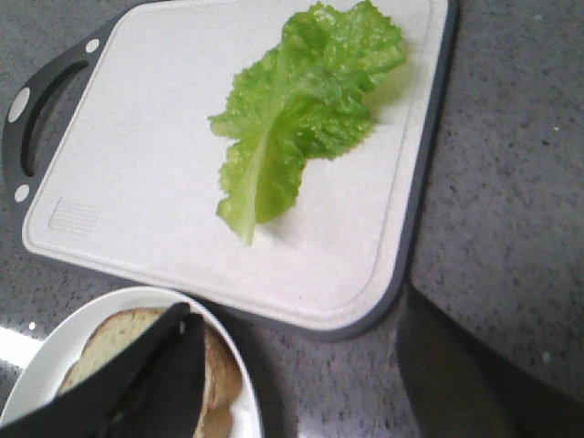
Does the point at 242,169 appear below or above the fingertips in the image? above
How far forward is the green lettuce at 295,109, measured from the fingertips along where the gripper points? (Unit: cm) 18.2
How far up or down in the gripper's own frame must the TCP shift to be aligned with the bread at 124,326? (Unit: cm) 7.7 down
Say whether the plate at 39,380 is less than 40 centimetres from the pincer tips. yes
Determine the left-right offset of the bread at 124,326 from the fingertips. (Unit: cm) 9.4 left
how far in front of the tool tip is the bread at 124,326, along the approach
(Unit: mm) 111
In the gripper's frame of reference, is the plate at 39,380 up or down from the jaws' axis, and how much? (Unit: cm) 13.1 down
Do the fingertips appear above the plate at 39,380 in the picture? yes
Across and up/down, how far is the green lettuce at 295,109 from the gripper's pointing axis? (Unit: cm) 0.1 left and 3.1 up
